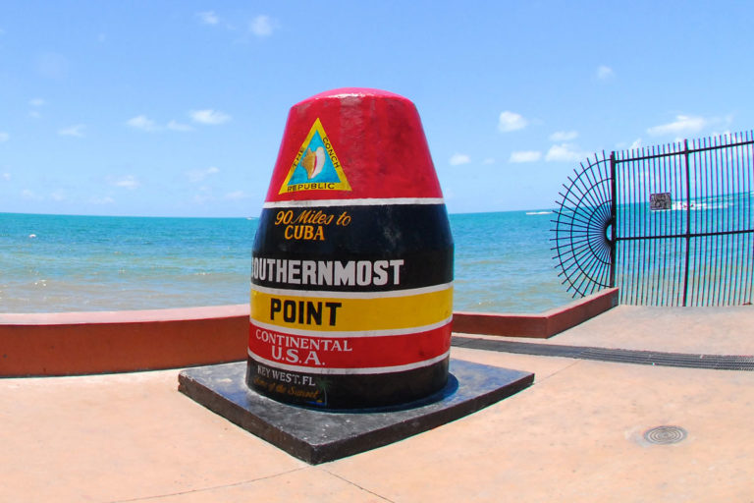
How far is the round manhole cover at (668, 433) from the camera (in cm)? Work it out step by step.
Edge pixels: (643, 435), (687, 435)
Actual size ≈ 30.0 cm
Apparent size = 687 - 643 = 44 px
Focal length ≈ 600 px
Depth = focal length * actual size / apparent size = 600 * 30.0 / 44 = 409.1 cm
